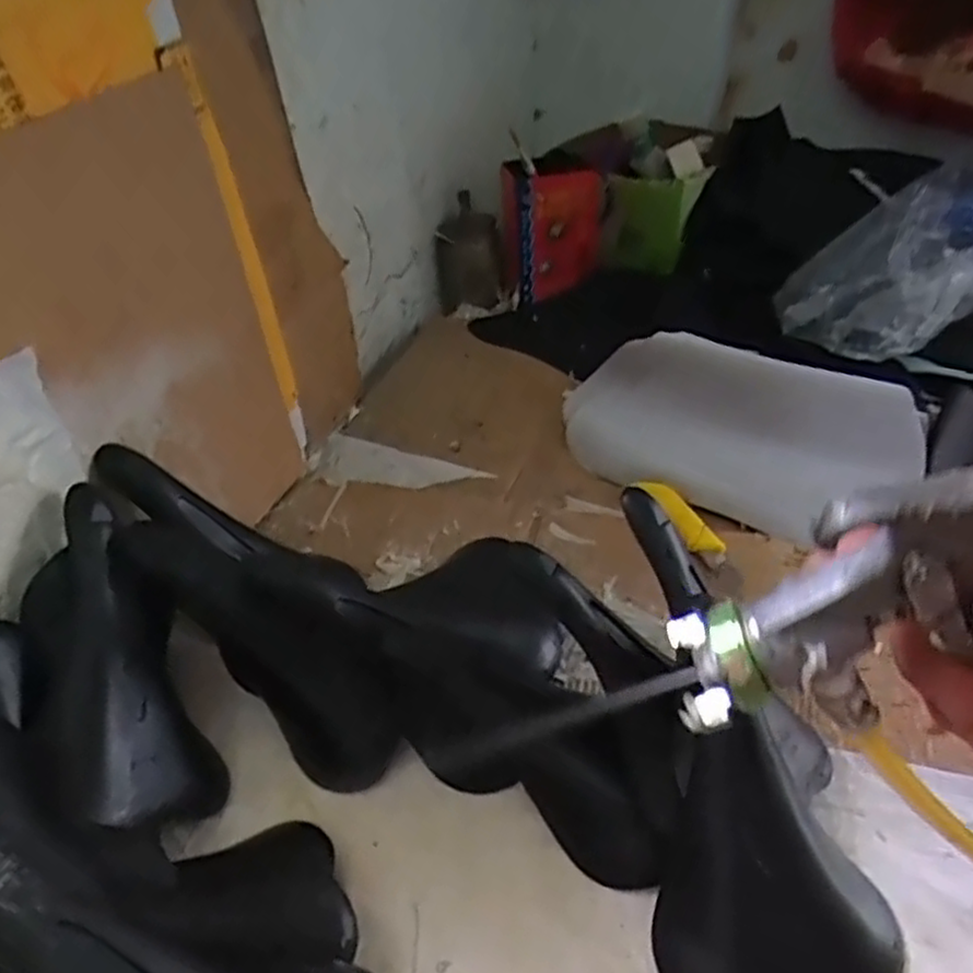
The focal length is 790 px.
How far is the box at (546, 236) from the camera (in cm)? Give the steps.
Opposite edges: (553, 150), (553, 296)
Physical size: about 21.0 cm
Size in pixels = 296 - 150 = 146 px
Distance from the camera = focal length * physical size / size in pixels = 790 * 21.0 / 146 = 113.6 cm
